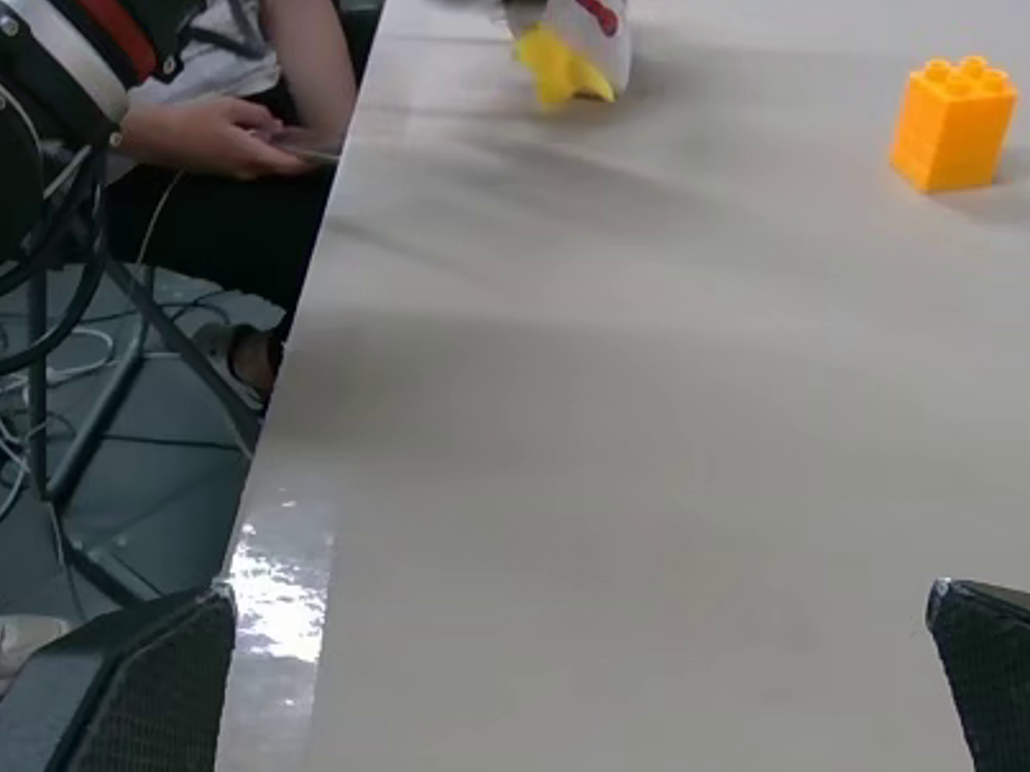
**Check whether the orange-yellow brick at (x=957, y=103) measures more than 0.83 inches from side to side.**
Yes

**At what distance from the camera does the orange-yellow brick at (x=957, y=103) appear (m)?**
About 0.37 meters from the camera.

